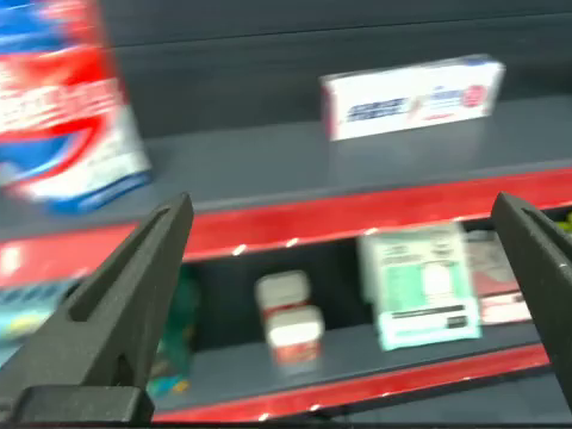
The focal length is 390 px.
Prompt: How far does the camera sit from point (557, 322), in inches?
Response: 3.6

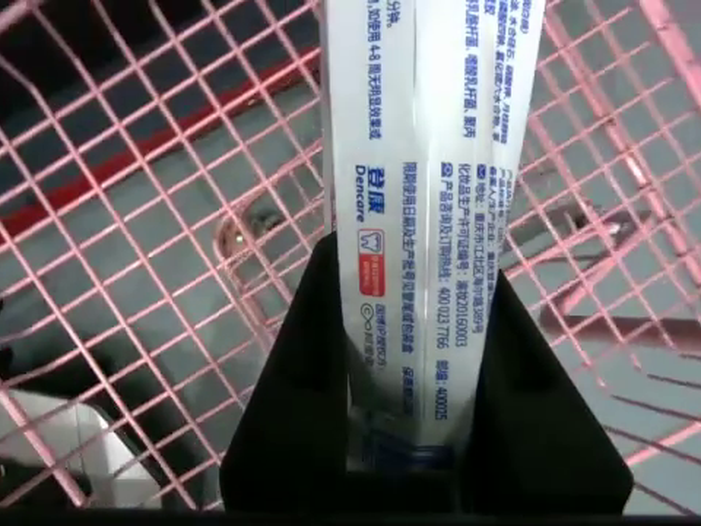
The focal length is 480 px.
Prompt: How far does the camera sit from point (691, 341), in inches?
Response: 13.0

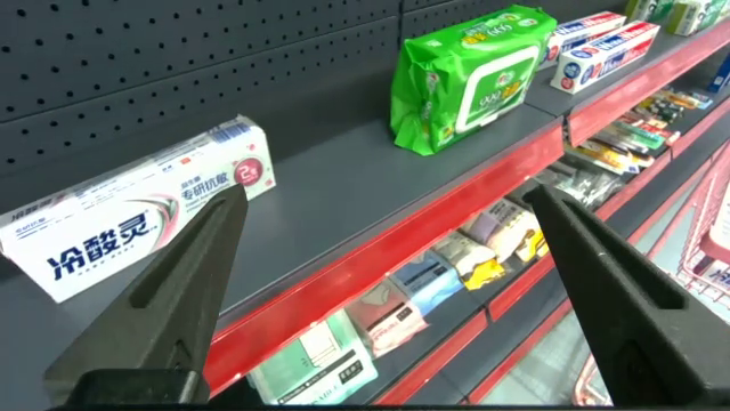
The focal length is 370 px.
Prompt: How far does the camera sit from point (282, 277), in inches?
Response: 11.2

